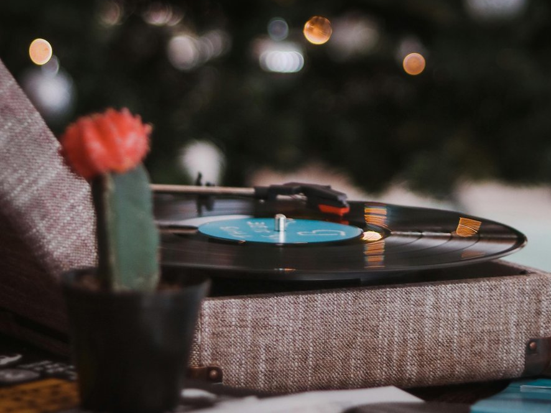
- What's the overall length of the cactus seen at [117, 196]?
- 7.7 cm.
